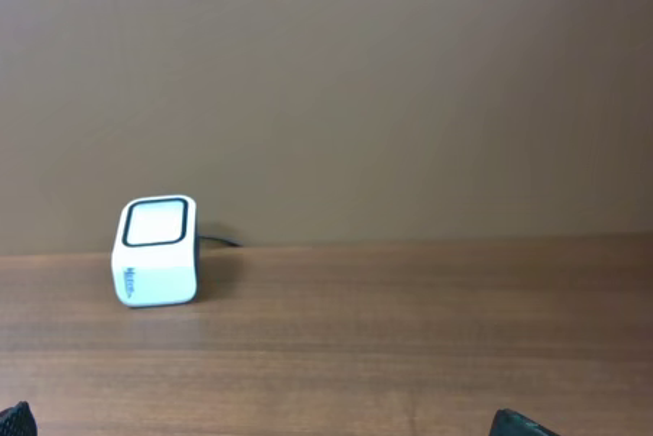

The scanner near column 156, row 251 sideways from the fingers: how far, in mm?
115 mm left.
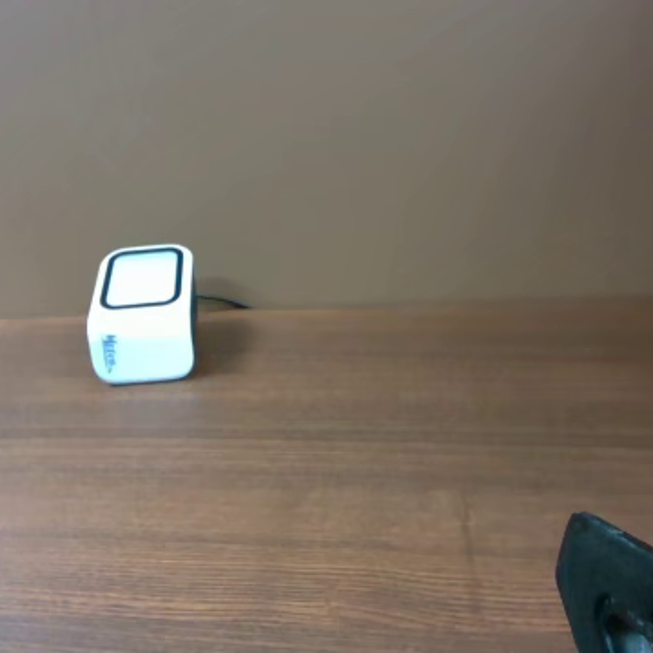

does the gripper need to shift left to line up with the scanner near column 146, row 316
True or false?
True.
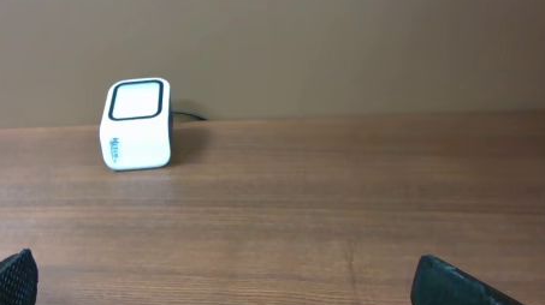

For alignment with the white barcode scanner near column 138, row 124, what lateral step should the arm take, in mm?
114 mm left.
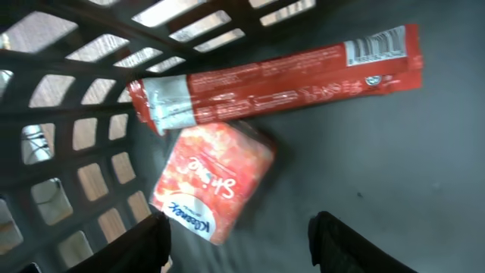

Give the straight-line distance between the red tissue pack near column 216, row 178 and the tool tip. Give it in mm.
51 mm.
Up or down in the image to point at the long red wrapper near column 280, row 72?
Up.
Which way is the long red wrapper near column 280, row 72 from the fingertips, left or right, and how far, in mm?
20 mm right.
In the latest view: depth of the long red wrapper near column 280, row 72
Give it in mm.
127 mm.
